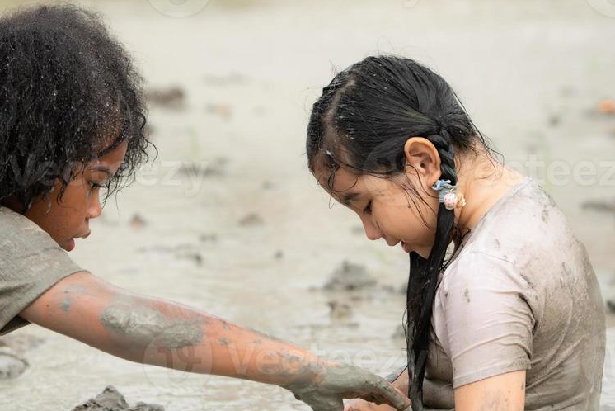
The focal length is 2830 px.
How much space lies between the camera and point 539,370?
6.27m

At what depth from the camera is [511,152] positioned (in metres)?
13.3

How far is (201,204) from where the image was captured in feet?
38.1

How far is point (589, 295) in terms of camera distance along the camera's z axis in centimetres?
633

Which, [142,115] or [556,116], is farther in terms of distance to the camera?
[556,116]

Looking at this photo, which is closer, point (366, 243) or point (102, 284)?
point (102, 284)

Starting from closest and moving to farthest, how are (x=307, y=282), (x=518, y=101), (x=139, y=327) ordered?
(x=139, y=327)
(x=307, y=282)
(x=518, y=101)

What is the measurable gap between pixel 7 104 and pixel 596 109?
9.27 m

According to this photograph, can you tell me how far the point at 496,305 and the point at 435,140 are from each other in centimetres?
44

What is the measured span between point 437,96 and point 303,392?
2.34ft

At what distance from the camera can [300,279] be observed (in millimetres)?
9824

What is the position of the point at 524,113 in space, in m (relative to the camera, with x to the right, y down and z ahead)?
(1.13, -0.48, 14.81)

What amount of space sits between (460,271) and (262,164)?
6933 millimetres

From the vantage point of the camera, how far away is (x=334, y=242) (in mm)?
10718

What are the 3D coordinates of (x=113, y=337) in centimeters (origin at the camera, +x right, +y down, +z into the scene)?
(-40, 27, 579)

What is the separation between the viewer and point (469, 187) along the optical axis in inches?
248

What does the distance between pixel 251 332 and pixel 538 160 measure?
6.99 meters

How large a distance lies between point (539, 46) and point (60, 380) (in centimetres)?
1054

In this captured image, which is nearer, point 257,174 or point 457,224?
point 457,224

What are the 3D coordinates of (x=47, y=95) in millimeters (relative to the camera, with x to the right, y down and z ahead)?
(-542, -230, 5890)

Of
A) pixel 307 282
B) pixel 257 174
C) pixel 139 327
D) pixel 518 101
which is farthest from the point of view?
pixel 518 101

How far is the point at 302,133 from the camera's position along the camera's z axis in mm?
13862

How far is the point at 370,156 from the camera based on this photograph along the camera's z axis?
606cm
